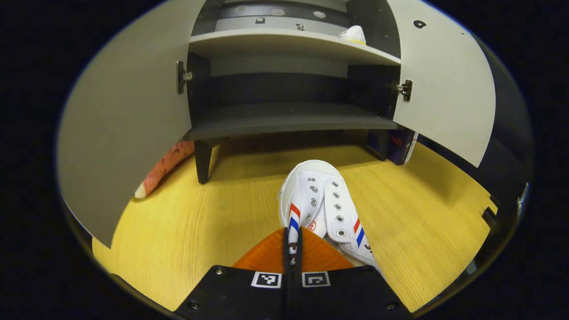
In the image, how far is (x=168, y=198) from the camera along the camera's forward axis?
0.245m

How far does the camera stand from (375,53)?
230mm

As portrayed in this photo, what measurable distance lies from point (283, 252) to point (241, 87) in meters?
0.492

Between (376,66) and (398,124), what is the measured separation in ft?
0.687

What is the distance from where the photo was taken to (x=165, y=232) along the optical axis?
17.7cm

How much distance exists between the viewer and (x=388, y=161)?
0.374 meters

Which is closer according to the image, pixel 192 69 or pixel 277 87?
pixel 192 69

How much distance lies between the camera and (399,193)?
260 mm

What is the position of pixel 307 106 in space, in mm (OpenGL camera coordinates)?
(63, 168, -414)

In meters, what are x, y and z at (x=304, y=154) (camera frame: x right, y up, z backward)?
(0.049, 0.015, -0.396)

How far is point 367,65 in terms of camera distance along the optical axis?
0.367 meters

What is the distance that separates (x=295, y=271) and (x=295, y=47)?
1.367 feet

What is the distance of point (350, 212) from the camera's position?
14.8 centimetres

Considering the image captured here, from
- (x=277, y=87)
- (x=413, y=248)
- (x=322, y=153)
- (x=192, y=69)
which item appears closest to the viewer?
(x=413, y=248)

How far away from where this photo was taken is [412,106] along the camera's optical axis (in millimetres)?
257

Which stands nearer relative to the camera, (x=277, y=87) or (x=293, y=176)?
(x=293, y=176)

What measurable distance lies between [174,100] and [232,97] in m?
0.312

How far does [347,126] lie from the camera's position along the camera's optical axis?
289 millimetres

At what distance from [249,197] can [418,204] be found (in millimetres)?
332

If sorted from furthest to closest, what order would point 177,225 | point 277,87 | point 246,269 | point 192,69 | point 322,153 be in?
point 277,87 → point 322,153 → point 192,69 → point 177,225 → point 246,269

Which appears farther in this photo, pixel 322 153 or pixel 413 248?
pixel 322 153

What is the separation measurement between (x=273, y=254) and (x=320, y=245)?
3.5 cm

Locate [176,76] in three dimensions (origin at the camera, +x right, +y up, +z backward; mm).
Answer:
(-151, 129, -154)
